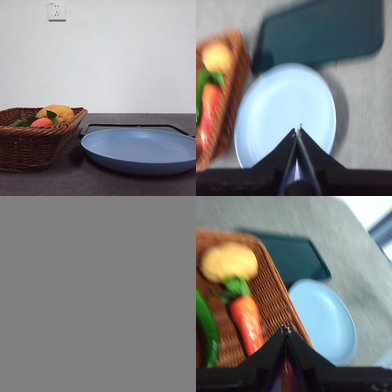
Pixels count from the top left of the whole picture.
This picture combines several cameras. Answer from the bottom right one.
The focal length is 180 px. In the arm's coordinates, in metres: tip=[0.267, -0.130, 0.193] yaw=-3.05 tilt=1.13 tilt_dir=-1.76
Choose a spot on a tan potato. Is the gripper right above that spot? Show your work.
Tan potato: pixel (229, 261)
Going straight down, the gripper lands at: (217, 388)
Gap right in the image ≈ -0.038 m, after correcting for the viewing angle (in raw pixels, the point is right of the landing spot)
Gap up in the image ≈ 0.161 m
Image right, in the arm's axes = (cos(yaw), sin(yaw)) = (cos(-3.05), sin(-3.05)) = (-0.996, -0.091)
Image up, in the arm's axes = (-sin(yaw), cos(yaw)) = (0.091, -0.996)
Move = gap right * image right + gap up * image up = -0.038 * (-0.996, -0.091) + 0.161 * (0.091, -0.996) = (0.052, -0.157) m
Goal = tip + move = (0.267, -0.130) + (0.052, -0.157) = (0.319, -0.287) m
Distance to move = sqrt(0.052^2 + (-0.157)^2) = 0.165 m
Lined up (within 0.02 m)? 0.165 >= 0.02, so no
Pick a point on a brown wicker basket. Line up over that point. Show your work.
Brown wicker basket: pixel (275, 298)
Going straight down, the gripper lands at: (217, 388)
Gap right in the image ≈ 0.055 m
Gap up in the image ≈ 0.142 m
Image right, in the arm's axes = (cos(yaw), sin(yaw)) = (cos(-3.05), sin(-3.05)) = (-0.996, -0.091)
Image up, in the arm's axes = (-sin(yaw), cos(yaw)) = (0.091, -0.996)
Move = gap right * image right + gap up * image up = 0.055 * (-0.996, -0.091) + 0.142 * (0.091, -0.996) = (-0.042, -0.146) m
Goal = tip + move = (0.267, -0.130) + (-0.042, -0.146) = (0.225, -0.276) m
Distance to move = sqrt((-0.042)^2 + (-0.146)^2) = 0.152 m
Lined up already (within 0.02 m)? 0.152 >= 0.02, so no
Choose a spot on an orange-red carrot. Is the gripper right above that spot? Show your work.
Orange-red carrot: pixel (247, 323)
Going straight down, the gripper lands at: (217, 388)
Gap right in the image ≈ 0.013 m
Gap up in the image ≈ 0.080 m
Image right, in the arm's axes = (cos(yaw), sin(yaw)) = (cos(-3.05), sin(-3.05)) = (-0.996, -0.091)
Image up, in the arm's axes = (-sin(yaw), cos(yaw)) = (0.091, -0.996)
Move = gap right * image right + gap up * image up = 0.013 * (-0.996, -0.091) + 0.080 * (0.091, -0.996) = (-0.006, -0.081) m
Goal = tip + move = (0.267, -0.130) + (-0.006, -0.081) = (0.261, -0.211) m
Distance to move = sqrt((-0.006)^2 + (-0.081)^2) = 0.081 m
Lined up (within 0.02 m)? 0.081 >= 0.02, so no
